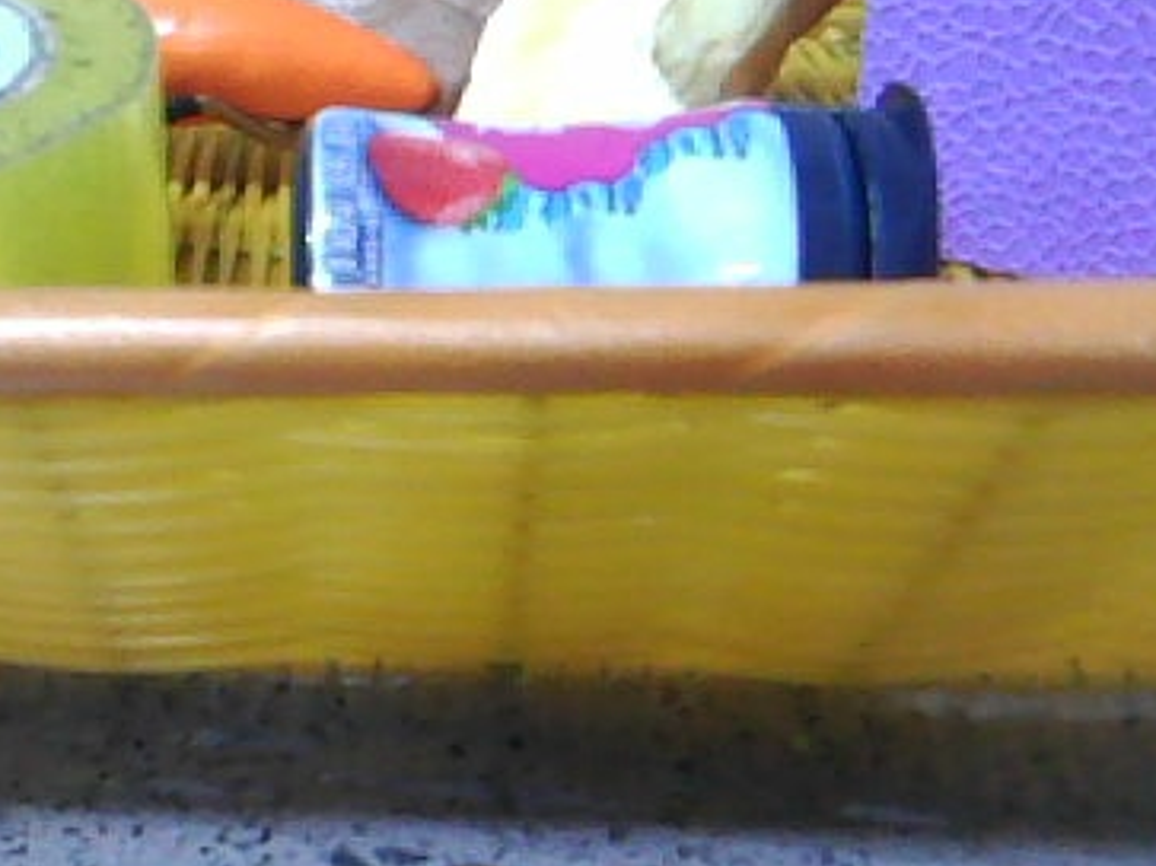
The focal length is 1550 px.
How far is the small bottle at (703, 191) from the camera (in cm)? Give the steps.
Real size: about 8.0 cm
Edge pixels: (299, 207), (935, 182)
Apparent size = sqrt((935 - 299)^2 + (207 - 182)^2) = 636 px
Distance = focal length * real size / apparent size = 1550 * 8.0 / 636 = 19.5 cm
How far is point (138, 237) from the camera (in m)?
0.218
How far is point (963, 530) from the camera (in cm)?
14.7
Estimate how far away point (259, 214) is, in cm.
30.0
